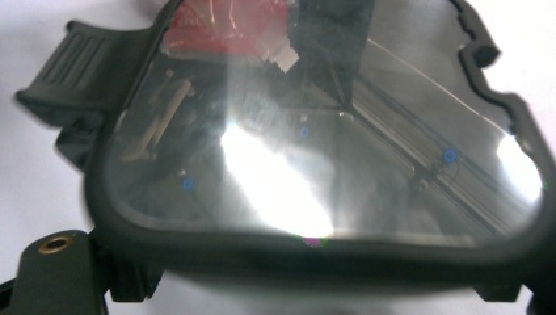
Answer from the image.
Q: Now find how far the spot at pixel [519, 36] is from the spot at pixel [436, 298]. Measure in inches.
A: About 7.7 in.
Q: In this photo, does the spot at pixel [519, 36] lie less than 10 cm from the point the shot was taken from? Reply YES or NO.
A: NO.
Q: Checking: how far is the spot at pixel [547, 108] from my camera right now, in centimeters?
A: About 16.3 cm.
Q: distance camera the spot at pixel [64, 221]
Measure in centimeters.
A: About 13.6 cm.
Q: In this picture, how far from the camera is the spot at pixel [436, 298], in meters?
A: About 0.108 m.
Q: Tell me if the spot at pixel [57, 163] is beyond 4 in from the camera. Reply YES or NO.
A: YES.
